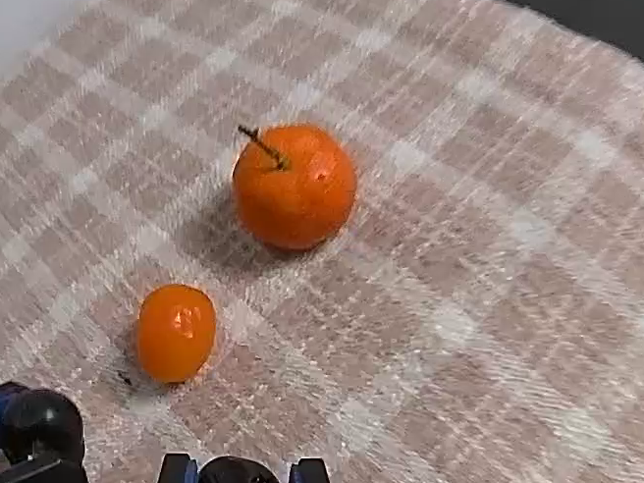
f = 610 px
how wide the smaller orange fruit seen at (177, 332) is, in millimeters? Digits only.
24

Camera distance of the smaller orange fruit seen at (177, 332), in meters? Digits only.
0.170

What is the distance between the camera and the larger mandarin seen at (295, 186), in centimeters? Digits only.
16.4

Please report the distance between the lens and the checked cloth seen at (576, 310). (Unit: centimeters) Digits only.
14.7

